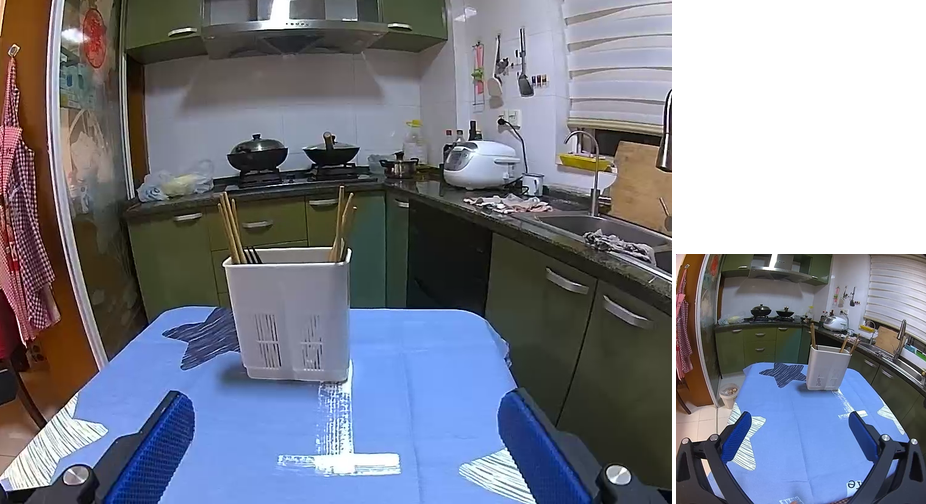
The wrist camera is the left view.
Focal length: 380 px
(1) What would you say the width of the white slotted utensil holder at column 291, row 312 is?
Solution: Approximately 0.14 meters.
